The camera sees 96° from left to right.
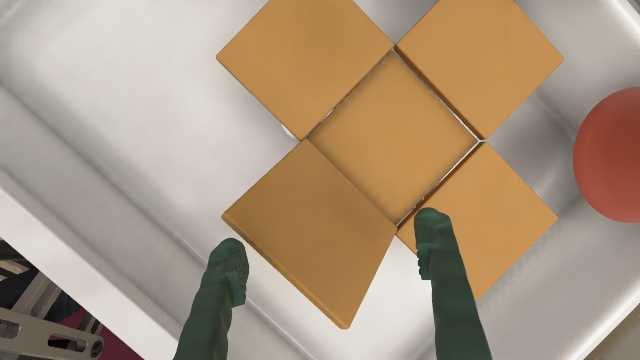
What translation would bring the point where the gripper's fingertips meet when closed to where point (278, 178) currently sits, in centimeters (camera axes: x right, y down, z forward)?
(-3.5, -3.7, 3.8)

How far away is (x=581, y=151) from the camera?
0.826ft

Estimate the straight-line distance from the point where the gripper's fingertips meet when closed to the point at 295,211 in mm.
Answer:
43

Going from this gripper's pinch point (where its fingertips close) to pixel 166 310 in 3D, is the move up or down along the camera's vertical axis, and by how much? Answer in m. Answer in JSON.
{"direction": "down", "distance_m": 0.078}

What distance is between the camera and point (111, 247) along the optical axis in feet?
0.86

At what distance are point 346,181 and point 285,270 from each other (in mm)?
90

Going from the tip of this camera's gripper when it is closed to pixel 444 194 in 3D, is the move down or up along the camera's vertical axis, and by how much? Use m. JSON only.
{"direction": "up", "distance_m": 0.024}

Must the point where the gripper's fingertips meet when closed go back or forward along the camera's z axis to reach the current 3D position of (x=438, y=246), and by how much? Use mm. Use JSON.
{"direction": "back", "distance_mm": 46}

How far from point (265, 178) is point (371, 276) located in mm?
105

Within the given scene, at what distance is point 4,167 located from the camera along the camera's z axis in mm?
240

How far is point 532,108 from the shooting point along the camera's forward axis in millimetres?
366

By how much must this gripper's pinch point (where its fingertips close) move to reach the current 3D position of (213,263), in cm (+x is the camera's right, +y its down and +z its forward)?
(-6.1, 0.7, -2.0)

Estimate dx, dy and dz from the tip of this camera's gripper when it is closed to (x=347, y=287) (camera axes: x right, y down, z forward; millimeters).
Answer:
(13, 37, 28)

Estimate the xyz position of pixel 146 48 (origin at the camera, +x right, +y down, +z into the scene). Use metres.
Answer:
(-0.204, -0.154, 0.339)

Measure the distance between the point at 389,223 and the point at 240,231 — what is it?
124 mm

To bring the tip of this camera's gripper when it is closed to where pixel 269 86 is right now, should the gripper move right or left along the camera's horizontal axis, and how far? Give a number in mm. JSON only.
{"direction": "left", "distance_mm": 46}

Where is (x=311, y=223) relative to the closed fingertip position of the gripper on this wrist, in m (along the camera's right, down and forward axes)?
(-0.011, -0.006, 0.035)

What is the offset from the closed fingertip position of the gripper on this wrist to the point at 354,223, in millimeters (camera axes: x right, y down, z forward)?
(21, -3, 54)

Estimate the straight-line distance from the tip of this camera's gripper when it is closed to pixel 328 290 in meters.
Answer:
0.04

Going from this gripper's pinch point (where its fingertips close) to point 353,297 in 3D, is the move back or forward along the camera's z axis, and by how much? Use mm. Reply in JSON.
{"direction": "forward", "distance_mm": 27}
